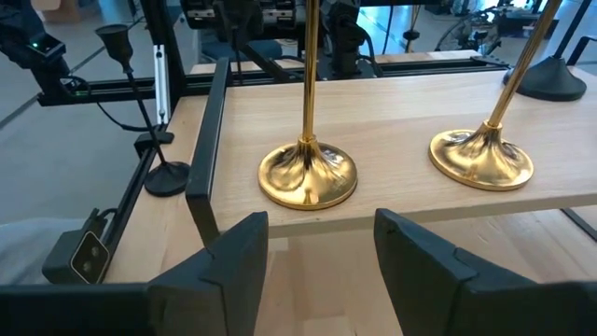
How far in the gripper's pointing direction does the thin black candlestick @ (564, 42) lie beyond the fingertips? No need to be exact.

10 inches

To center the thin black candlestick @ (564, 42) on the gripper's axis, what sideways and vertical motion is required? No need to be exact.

Right by 11 inches, up by 3 inches

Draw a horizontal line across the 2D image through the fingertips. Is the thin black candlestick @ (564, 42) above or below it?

Above

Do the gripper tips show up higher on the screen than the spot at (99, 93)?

No

